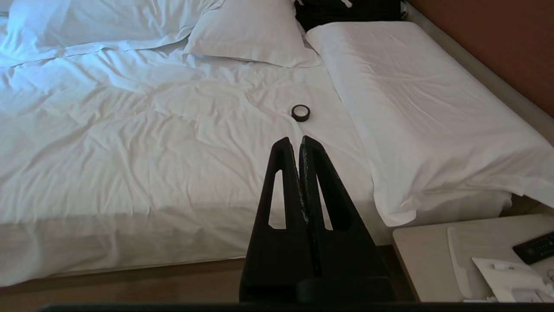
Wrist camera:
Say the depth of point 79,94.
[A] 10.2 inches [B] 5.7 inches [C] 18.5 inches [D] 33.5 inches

D

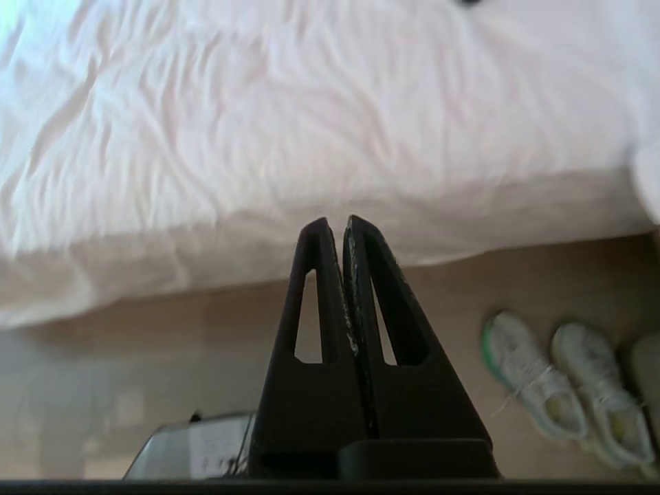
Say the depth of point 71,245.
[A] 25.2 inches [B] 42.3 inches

A

